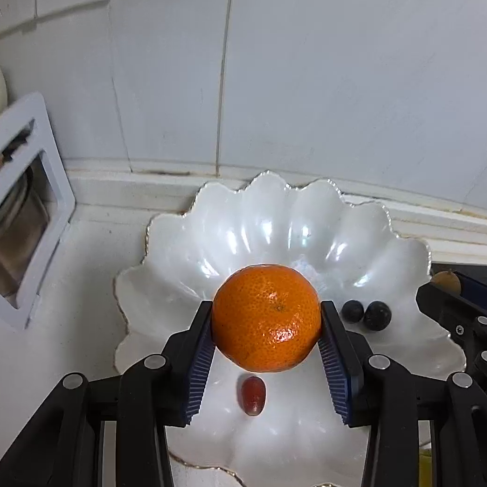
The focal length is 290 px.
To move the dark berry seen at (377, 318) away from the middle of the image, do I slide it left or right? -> right
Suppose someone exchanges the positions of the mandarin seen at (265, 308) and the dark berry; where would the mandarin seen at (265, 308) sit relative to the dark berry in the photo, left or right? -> right
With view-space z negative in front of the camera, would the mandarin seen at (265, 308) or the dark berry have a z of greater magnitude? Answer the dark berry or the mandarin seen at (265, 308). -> the dark berry
